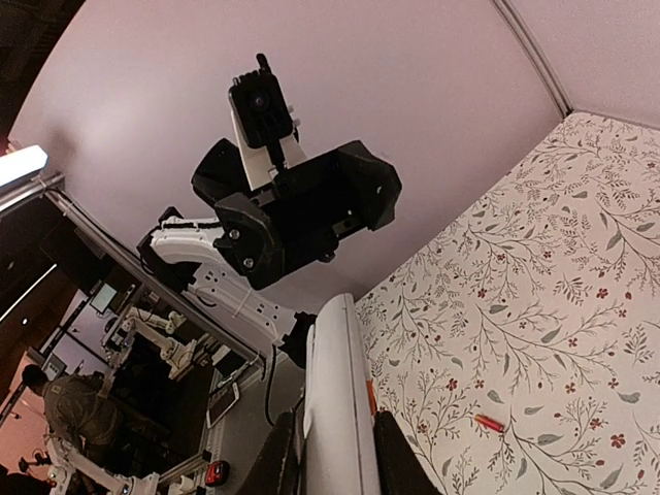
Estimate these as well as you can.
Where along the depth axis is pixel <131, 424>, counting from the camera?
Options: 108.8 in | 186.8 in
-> 108.8 in
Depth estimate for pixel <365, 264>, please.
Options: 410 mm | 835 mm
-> 835 mm
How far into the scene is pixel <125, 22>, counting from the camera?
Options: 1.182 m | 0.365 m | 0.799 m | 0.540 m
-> 0.540 m
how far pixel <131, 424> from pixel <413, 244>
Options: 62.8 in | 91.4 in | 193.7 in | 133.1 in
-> 133.1 in
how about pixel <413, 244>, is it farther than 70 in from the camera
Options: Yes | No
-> No
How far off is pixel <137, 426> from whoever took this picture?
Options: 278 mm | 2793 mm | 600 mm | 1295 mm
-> 2793 mm
